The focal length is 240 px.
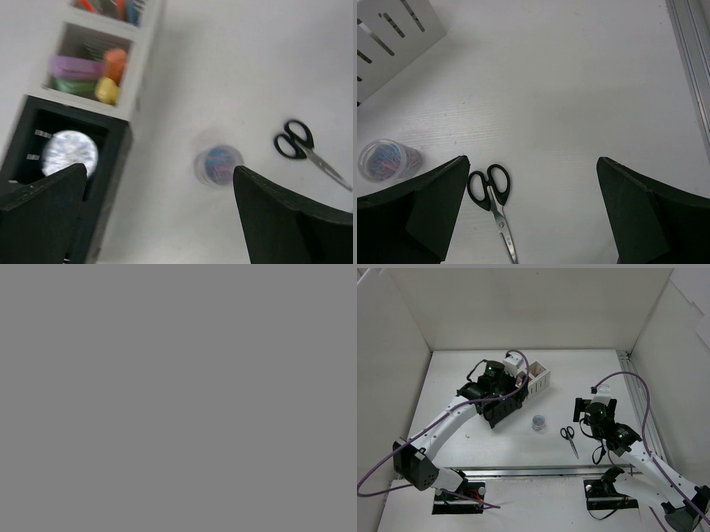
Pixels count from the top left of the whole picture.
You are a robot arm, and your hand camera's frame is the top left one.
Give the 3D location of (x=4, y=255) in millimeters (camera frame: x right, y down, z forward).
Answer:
(-55, 39, 73)

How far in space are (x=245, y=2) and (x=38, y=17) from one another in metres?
0.346

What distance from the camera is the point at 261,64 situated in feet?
1.380

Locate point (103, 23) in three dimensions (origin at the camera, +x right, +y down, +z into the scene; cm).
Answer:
(-7.8, -11.6, 26.0)

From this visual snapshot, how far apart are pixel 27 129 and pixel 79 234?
0.381 ft

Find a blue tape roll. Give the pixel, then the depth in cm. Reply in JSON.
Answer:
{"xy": [220, 165], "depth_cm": 34.2}

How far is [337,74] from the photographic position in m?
0.436

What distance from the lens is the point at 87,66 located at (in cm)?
26.2

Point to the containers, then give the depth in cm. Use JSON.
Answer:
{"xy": [133, 87], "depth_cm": 25.6}

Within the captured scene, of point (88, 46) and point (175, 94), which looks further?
point (175, 94)

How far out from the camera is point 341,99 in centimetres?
43.0

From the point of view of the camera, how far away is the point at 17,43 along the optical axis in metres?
0.372

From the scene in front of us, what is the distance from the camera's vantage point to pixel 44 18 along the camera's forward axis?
38.4cm

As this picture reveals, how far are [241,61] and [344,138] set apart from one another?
21.7 cm

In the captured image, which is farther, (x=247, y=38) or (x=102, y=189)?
(x=247, y=38)

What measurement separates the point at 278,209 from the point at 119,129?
18.7cm

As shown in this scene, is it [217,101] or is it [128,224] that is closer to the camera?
[128,224]

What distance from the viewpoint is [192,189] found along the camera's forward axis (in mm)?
374

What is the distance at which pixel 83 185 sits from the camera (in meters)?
0.144
